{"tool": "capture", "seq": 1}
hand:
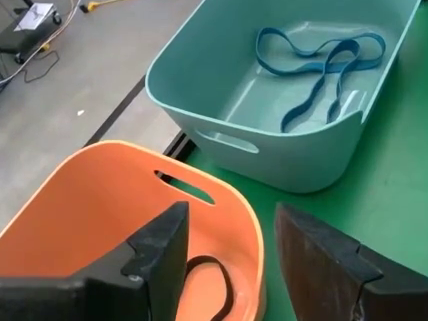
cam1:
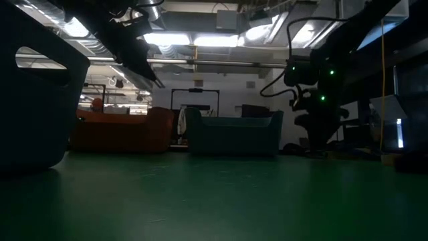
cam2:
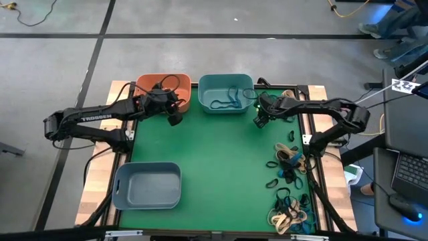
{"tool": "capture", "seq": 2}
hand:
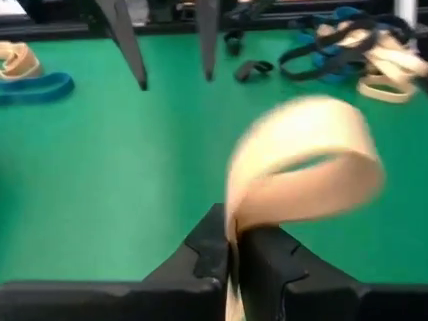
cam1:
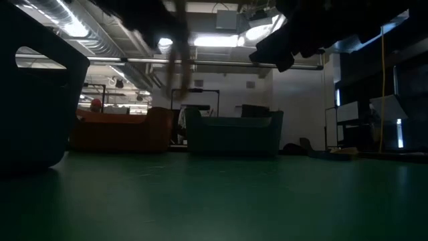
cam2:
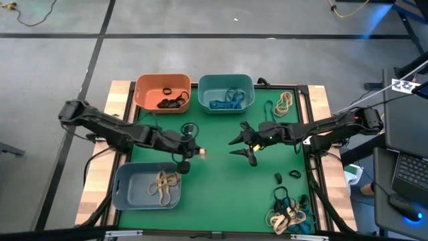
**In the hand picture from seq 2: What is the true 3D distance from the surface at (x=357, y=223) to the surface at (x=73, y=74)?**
approximately 426 mm

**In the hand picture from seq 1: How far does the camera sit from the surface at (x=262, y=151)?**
approximately 246 mm

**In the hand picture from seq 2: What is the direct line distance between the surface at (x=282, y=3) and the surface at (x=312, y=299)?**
approximately 606 mm

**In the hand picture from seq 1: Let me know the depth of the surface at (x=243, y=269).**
approximately 283 mm

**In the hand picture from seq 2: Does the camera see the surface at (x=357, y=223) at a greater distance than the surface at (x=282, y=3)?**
no

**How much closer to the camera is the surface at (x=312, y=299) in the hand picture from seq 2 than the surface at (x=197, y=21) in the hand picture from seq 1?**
283 mm

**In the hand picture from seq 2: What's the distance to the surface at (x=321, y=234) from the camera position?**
approximately 304 mm

